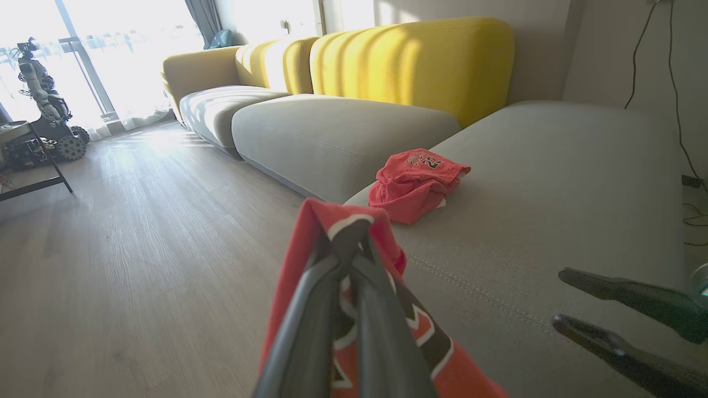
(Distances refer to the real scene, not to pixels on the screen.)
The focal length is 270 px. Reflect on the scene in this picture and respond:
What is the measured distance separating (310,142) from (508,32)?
0.906 m

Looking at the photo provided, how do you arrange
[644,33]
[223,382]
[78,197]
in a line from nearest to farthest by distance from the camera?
[223,382], [644,33], [78,197]

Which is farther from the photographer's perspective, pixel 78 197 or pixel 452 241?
pixel 78 197

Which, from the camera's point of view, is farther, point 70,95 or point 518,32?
point 70,95

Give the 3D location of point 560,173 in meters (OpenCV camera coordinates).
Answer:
(0.444, -0.038, 0.563)

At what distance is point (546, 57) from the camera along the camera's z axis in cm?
109.7

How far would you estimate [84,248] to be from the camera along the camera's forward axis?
44.37 inches

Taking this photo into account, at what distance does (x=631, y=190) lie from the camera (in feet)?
1.607

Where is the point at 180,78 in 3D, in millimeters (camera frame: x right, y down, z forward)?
(-1533, -1010, 2372)

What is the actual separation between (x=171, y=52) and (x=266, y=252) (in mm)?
3228

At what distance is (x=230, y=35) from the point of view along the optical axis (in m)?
2.962

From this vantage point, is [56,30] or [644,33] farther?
[56,30]

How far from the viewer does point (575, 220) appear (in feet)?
1.441

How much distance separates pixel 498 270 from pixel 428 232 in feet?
0.391

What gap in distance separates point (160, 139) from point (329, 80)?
1852 mm

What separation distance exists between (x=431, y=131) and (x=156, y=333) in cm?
107.4

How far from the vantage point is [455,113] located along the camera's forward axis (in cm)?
112.7

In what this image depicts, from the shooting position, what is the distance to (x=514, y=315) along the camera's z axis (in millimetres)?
353

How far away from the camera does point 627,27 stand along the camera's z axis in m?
0.972

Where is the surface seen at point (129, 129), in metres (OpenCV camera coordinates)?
(-2.509, -0.693, 2.972)

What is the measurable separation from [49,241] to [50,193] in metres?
0.778

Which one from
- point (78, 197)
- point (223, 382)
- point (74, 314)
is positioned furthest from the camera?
point (78, 197)

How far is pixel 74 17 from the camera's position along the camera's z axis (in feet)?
8.028
